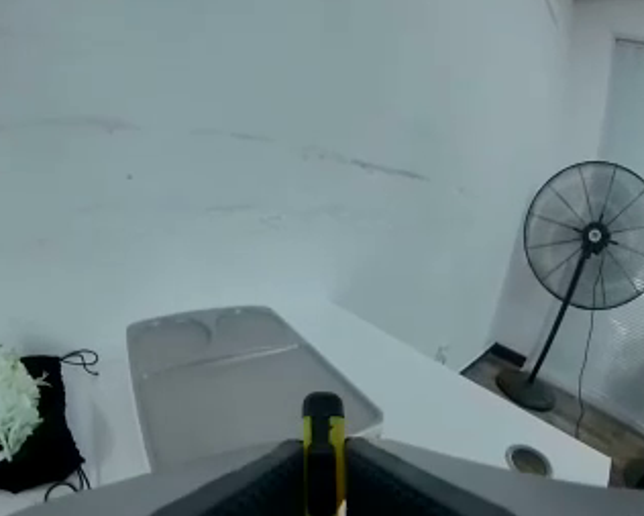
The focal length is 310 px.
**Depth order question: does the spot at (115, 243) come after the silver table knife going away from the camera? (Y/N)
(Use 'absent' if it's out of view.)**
absent

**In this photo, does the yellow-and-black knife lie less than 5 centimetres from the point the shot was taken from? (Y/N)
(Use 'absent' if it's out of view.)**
N.

